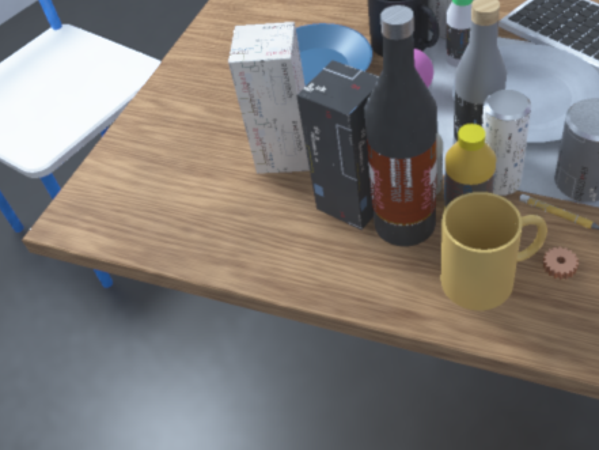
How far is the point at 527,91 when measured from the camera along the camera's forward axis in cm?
100.9

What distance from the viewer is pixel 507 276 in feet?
2.505

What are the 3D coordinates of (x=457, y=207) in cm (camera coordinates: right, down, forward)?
(17.0, -1.9, 77.4)

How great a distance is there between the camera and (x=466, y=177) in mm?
808

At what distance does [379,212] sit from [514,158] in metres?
0.173

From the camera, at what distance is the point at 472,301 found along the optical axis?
78.7 centimetres

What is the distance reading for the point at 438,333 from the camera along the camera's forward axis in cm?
78.7

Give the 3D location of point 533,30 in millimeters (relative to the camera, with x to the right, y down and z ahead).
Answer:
(355, -296, 1079)

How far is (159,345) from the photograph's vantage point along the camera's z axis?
72.25 inches

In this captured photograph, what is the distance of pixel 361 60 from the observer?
1084 millimetres

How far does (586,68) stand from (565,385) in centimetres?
48.8

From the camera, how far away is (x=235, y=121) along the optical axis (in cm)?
105.6

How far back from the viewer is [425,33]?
1086 millimetres

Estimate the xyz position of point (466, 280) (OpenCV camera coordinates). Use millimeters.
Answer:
(177, 59, 763)
